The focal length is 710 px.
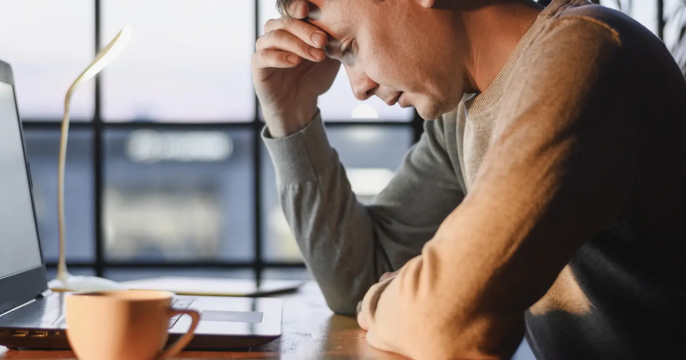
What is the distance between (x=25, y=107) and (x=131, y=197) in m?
0.43

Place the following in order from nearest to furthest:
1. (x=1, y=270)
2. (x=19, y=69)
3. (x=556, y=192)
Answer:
(x=556, y=192) → (x=1, y=270) → (x=19, y=69)

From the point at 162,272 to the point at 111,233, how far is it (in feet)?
0.65

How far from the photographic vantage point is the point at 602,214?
82 centimetres

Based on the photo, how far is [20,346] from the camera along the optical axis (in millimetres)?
850

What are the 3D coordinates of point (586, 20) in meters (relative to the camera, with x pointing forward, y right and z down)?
(0.88, 0.30, -0.20)

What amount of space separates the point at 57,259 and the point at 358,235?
1.27 m

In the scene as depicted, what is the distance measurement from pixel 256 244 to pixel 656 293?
1431 millimetres

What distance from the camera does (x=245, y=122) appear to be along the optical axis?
219cm

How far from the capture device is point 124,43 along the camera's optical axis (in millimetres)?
1407

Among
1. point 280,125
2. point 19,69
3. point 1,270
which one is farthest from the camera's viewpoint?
point 19,69

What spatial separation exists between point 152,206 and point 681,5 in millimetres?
1665

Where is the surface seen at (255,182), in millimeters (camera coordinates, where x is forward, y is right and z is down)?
(2211, -275, 9)

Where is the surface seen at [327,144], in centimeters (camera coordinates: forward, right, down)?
(137, -3, -7)

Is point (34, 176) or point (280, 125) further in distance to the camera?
point (34, 176)

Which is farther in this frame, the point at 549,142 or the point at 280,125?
the point at 280,125

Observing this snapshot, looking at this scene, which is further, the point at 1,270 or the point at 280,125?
the point at 280,125

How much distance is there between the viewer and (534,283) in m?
0.78

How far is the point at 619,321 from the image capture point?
1030 millimetres

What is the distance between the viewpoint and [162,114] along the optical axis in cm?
218

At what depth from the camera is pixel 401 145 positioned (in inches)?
88.4

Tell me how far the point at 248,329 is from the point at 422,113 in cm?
51

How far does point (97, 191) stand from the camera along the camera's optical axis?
2.17 m
